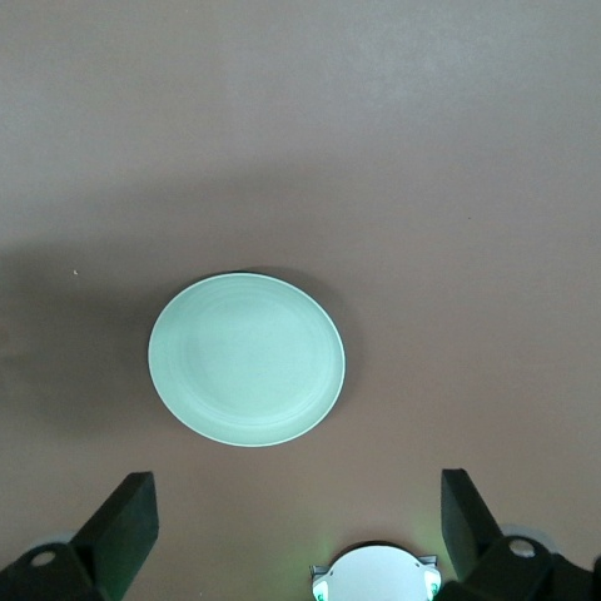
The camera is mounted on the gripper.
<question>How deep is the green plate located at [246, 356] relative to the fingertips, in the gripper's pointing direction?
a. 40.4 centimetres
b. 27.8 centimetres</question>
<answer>a</answer>
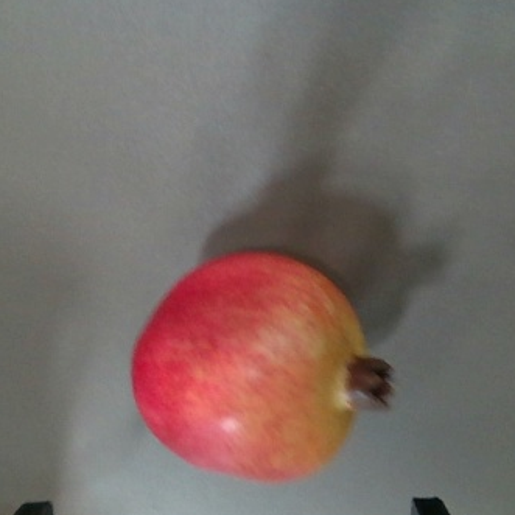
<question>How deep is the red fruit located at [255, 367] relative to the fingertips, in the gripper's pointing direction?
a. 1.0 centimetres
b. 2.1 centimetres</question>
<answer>a</answer>
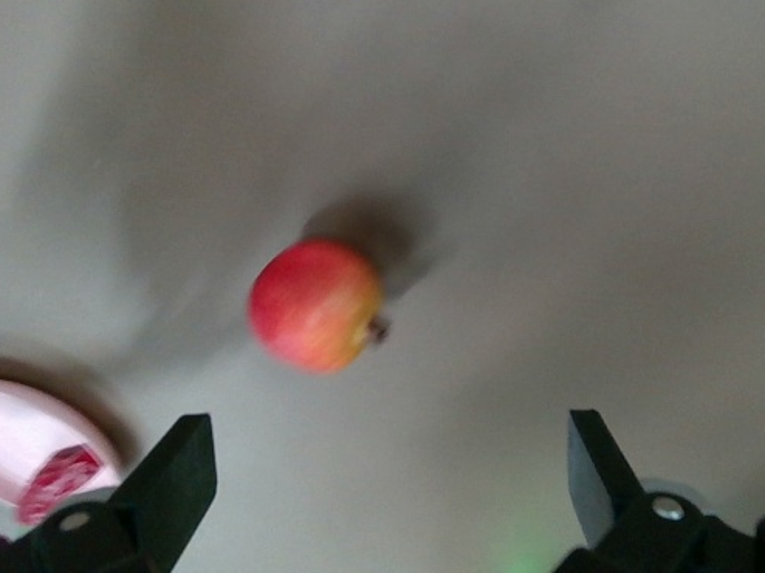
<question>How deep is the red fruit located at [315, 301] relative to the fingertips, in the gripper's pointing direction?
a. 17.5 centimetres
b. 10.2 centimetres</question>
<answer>a</answer>
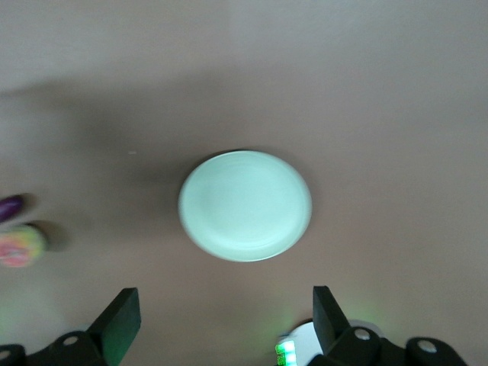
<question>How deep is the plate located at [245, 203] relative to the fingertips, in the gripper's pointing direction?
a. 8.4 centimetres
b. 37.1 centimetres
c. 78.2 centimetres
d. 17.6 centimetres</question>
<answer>b</answer>
